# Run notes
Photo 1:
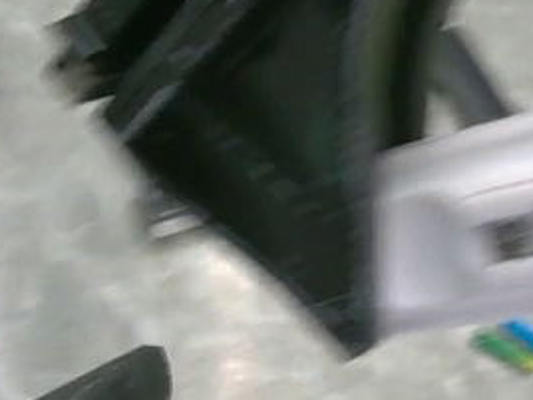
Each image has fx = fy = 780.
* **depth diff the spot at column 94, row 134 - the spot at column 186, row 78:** 302 mm
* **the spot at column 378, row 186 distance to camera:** 189 mm
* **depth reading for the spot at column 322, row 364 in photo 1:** 436 mm
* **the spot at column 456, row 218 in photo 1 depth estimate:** 181 mm
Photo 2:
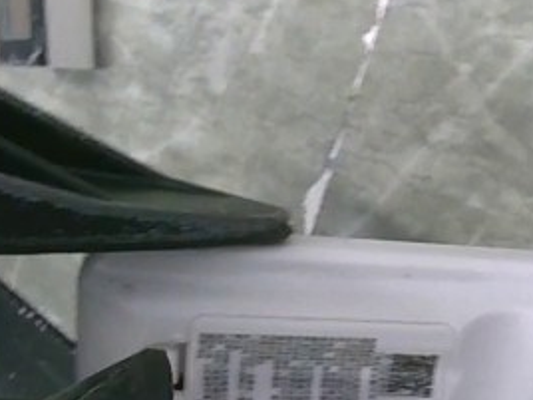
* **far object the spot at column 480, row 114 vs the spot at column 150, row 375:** The spot at column 480, row 114
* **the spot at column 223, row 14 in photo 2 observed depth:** 276 mm
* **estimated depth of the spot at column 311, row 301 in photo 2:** 161 mm
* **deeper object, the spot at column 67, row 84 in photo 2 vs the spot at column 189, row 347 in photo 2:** The spot at column 67, row 84 in photo 2
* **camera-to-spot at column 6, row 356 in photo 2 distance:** 385 mm
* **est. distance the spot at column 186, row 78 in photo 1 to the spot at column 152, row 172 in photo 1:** 26 mm
